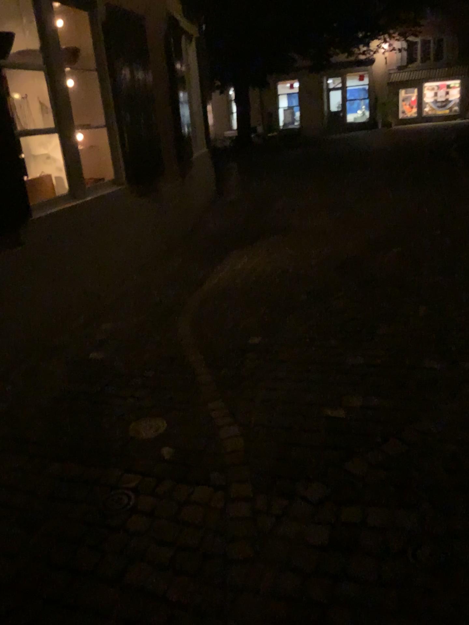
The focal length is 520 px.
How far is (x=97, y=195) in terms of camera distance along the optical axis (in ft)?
14.4

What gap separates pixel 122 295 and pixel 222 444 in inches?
84.4

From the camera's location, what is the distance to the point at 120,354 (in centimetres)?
343

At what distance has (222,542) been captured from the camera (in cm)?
190

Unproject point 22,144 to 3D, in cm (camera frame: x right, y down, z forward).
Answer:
(-136, -104, 337)

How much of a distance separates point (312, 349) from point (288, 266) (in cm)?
172

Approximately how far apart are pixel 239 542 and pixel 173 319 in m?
2.18

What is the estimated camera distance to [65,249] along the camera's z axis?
3.85 metres

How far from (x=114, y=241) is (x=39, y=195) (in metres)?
1.02

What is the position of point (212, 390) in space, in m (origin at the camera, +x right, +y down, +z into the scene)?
(-0.12, 0.47, 2.90)

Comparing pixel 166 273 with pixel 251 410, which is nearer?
pixel 251 410

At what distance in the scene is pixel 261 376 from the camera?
2.99 m

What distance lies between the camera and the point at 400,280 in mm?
4207

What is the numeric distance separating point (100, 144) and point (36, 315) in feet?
6.26

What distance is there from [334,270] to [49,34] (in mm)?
2888

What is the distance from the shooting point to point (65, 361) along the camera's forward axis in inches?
132

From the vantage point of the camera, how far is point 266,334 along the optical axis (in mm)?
3502

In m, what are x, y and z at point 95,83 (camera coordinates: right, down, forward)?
(-1.22, -1.96, 4.61)

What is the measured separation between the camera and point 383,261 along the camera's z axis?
4715 millimetres
